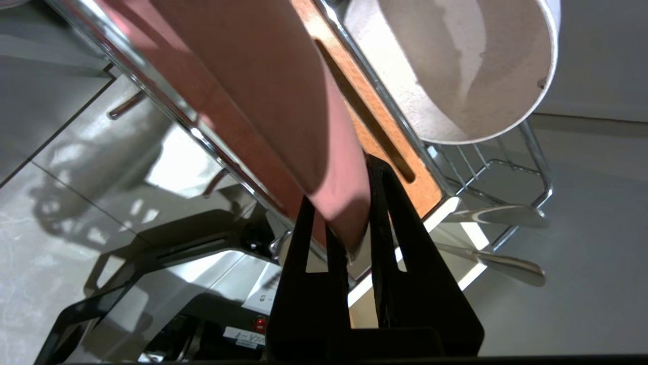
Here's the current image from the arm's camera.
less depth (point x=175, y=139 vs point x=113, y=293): point x=113, y=293
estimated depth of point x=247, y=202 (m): 0.830
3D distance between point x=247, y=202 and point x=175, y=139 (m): 0.225
